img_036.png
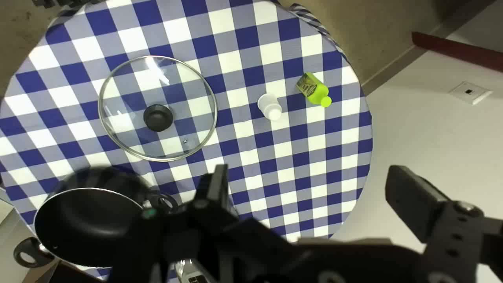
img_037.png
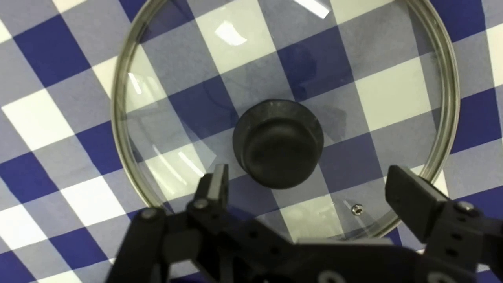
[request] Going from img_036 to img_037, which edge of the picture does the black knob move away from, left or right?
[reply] Left.
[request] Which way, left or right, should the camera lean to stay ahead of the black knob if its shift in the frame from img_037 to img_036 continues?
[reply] Left.
